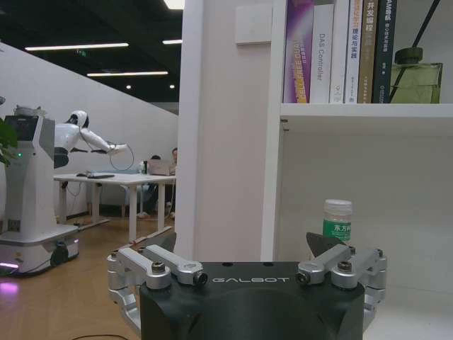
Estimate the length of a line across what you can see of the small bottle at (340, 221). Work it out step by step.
Real size ~ 3.8 cm
Endpoints: (324, 220), (350, 222)
Size in the image = sqrt((350 - 324)**2 + (222 - 220)**2) = 26 px
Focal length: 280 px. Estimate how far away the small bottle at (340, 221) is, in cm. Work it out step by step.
Depth = focal length * real size / size in the image = 280 * 3.8 / 26 = 40.9 cm
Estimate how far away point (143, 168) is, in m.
4.404
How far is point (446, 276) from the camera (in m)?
0.578
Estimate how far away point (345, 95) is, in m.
0.436
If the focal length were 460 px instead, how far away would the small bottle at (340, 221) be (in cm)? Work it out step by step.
Depth = focal length * real size / size in the image = 460 * 3.8 / 26 = 67.2 cm
